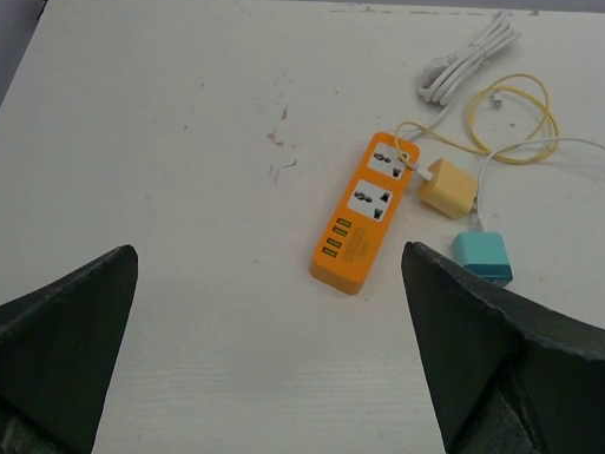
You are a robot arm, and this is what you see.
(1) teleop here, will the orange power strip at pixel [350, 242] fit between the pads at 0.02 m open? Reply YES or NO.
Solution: NO.
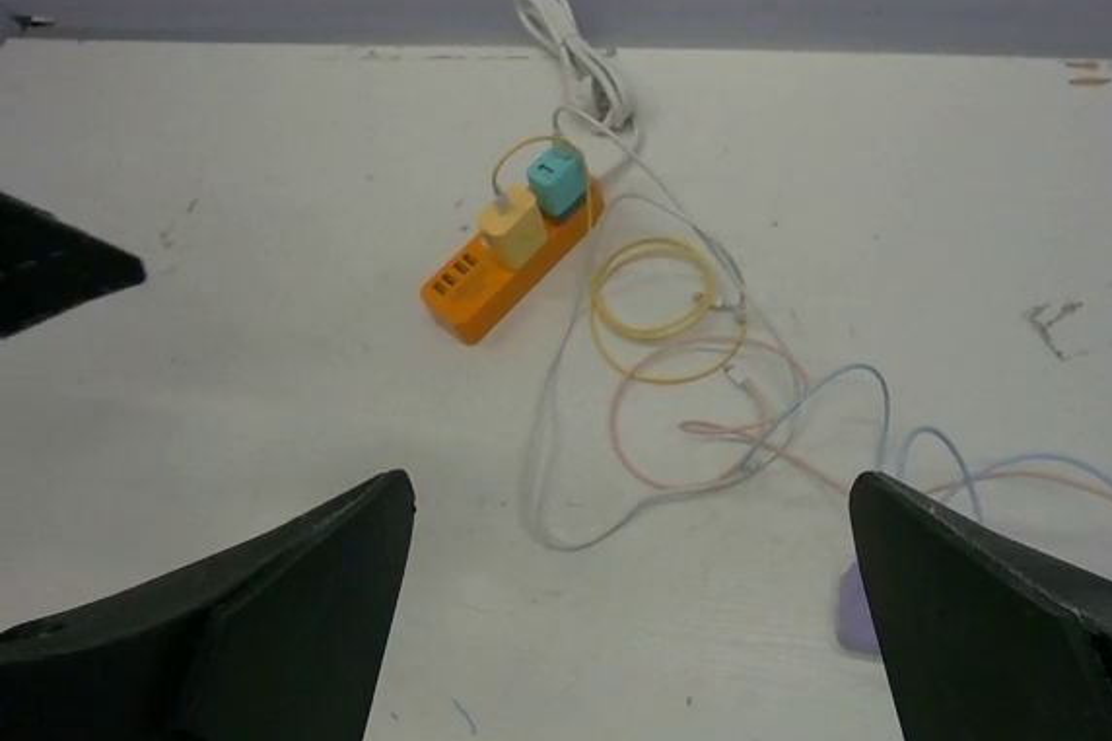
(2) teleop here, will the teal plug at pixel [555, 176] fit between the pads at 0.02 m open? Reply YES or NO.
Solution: NO.
